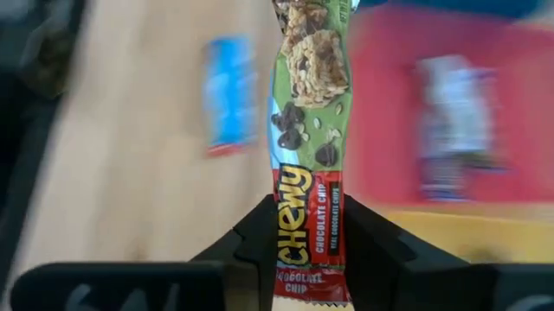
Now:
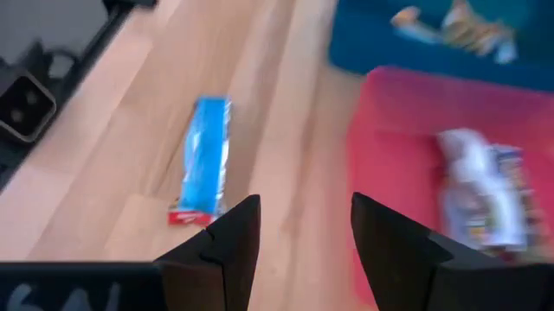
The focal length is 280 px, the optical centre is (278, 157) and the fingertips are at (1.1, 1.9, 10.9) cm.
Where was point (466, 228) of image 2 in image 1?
[432, 140]
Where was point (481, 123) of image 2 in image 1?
[462, 47]
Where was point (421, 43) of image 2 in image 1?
out of view
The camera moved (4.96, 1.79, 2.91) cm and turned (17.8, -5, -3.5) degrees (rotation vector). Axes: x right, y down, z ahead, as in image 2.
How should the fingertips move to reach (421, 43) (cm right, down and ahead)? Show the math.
In image 1: out of view, so can't triangulate
Depth by eye ≈ 25.8 cm
Right of the camera = (x − centre x) × depth ÷ focal length = (421 − 278) × 25.8 ÷ 280 = 13.2 cm
Down from the camera = (y − centre y) × depth ÷ focal length = (43 − 157) × 25.8 ÷ 280 = -10.5 cm
From the fingertips = (right, down, depth) − fingertips = (13.2, -10.5, 25.8) − (1.1, 1.9, 10.9) = (12.1, -12.4, 14.9) cm
If I closed now, would that point be between the fingertips? no
